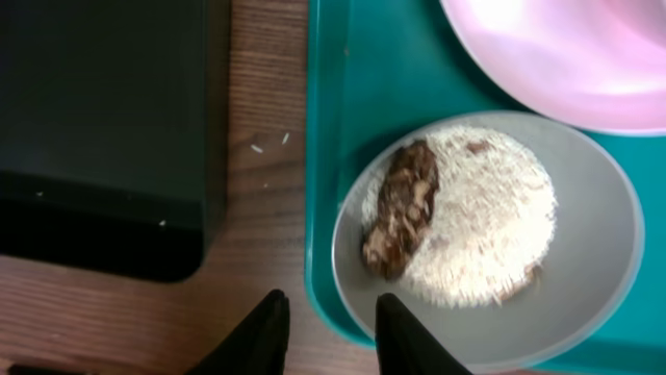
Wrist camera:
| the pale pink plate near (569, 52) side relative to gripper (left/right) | Right |
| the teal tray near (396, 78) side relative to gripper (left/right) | Right |
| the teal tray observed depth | 162 mm |
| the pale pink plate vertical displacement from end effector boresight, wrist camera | 62 mm up |
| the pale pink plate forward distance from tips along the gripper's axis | 76 mm |
